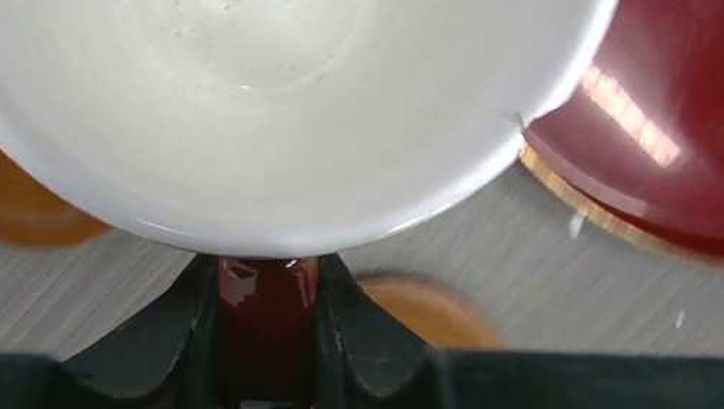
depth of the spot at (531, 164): 0.247 m
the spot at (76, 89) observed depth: 0.107 m
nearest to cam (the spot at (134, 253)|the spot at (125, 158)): the spot at (125, 158)
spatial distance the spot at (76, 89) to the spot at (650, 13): 0.233 m
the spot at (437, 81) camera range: 0.118 m
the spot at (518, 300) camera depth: 0.280 m
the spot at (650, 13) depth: 0.262 m
